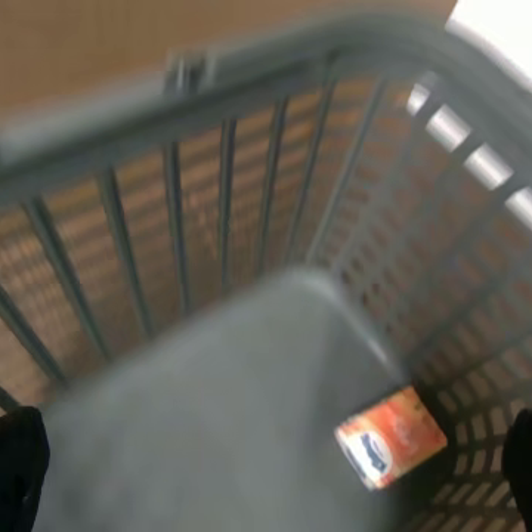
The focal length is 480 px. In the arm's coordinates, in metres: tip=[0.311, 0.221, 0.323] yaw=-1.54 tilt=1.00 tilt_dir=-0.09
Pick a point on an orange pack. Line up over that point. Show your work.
Orange pack: at (390, 435)
Spot straight below the gripper: (195, 516)
Gap right in the picture ~ 0.154 m
Gap up in the picture ~ 0.062 m
Picture right, in the arm's axes = (cos(yaw), sin(yaw)) = (cos(-1.54), sin(-1.54)) = (0.031, -1.000)
Picture up, in the arm's axes = (-sin(yaw), cos(yaw)) = (1.000, 0.031)
Move = gap right * picture right + gap up * picture up = 0.154 * (0.031, -1.000) + 0.062 * (1.000, 0.031) = (0.067, -0.152) m
Target = tip + move = (0.311, 0.221) + (0.067, -0.152) = (0.378, 0.069) m
Length of the move = sqrt(0.067**2 + (-0.152)**2) = 0.166 m
Lined up already (within 0.02 m)? 0.166 >= 0.02, so no
